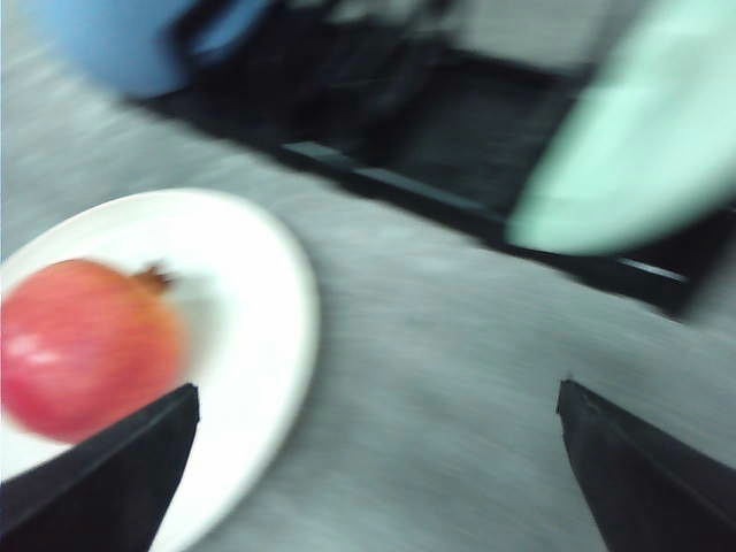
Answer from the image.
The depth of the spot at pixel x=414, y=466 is 21.9 cm.
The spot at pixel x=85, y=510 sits 8.0 cm from the camera.
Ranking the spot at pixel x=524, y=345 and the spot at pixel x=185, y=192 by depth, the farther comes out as the spot at pixel x=185, y=192.
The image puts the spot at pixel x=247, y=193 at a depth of 31.7 cm.
